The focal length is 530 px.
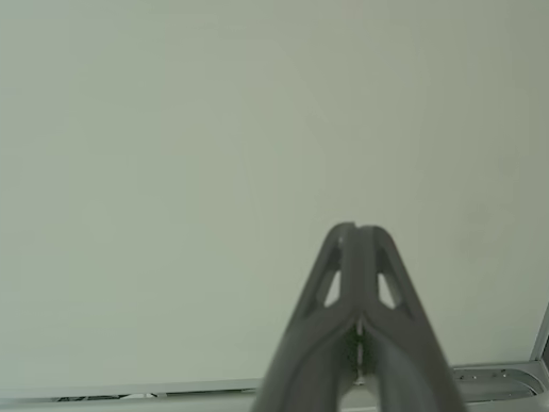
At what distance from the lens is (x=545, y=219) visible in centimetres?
72.7

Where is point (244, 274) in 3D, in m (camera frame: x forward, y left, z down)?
(0.785, 0.042, 0.101)

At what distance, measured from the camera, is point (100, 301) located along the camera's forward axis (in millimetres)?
797

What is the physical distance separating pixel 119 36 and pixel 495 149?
484mm

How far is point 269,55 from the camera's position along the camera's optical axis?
61.5cm

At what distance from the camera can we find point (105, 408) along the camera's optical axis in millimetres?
832

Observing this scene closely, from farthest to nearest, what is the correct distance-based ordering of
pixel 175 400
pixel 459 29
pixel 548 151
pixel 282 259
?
pixel 175 400
pixel 282 259
pixel 548 151
pixel 459 29

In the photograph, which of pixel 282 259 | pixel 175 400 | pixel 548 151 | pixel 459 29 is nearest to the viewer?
pixel 459 29

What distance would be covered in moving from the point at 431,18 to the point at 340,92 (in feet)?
0.45

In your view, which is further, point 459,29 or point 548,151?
point 548,151

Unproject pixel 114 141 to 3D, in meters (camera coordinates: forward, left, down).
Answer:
(0.665, 0.193, -0.079)

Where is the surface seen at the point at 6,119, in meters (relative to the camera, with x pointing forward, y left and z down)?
(0.644, 0.309, -0.101)

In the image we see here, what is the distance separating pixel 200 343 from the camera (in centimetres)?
85.2

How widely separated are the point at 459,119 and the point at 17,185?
0.56 m

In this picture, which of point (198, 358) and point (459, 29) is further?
point (198, 358)

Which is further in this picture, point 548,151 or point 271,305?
point 271,305

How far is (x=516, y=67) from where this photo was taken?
1.985ft

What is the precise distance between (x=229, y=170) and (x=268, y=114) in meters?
0.10

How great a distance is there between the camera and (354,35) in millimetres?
597

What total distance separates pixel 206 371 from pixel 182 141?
41.3 cm

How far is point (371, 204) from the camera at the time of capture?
72.1 centimetres

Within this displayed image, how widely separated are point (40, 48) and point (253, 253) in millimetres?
371

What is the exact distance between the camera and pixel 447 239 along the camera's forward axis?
752 millimetres
